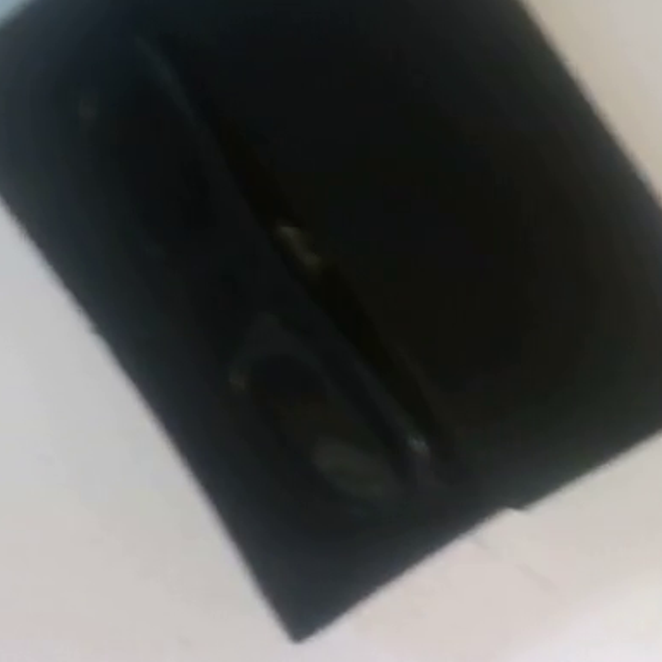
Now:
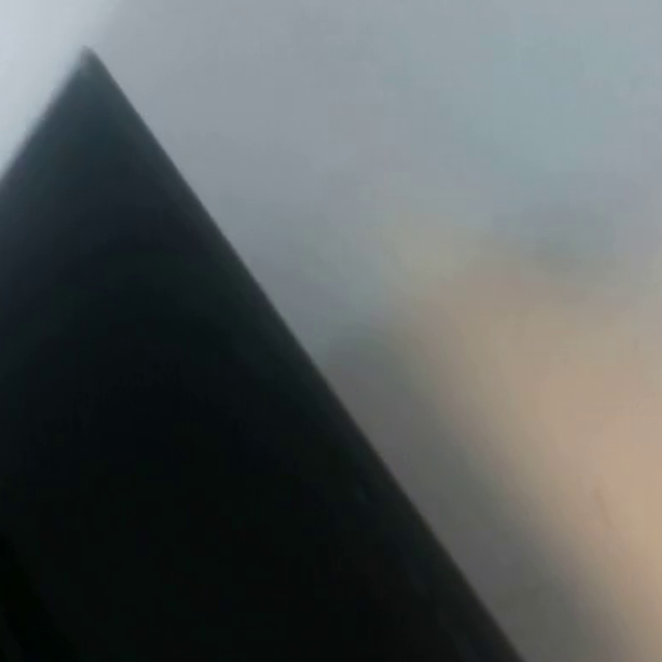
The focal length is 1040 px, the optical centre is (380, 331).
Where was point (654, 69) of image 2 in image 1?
out of view
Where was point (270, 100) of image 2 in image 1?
out of view
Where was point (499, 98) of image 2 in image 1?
out of view
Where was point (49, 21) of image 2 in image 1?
out of view
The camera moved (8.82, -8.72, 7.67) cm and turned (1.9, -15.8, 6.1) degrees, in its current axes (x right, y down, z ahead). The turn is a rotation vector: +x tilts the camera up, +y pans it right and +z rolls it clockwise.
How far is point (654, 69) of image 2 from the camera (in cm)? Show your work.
In image 1: out of view, so can't triangulate
Estimated depth ≈ 21.2 cm
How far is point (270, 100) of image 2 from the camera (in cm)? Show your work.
In image 1: out of view, so can't triangulate
Estimated depth ≈ 25.1 cm
